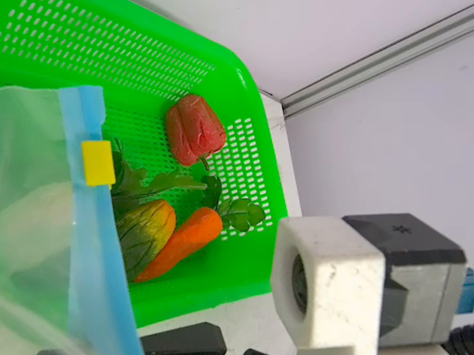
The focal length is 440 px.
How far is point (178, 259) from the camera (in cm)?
46.7
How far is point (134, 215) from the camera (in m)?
0.420
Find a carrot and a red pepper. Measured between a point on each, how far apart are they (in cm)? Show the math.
Carrot: pixel (197, 233), depth ≈ 48.2 cm
Red pepper: pixel (193, 125), depth ≈ 51.3 cm
Gap across the image ≈ 11.7 cm
Depth gap = 51.3 − 48.2 = 3.1 cm
Straight-line distance = √(gap across the image² + depth gap²) = √(11.7² + 3.1²) = 12.1 cm
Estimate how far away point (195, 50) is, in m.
0.472
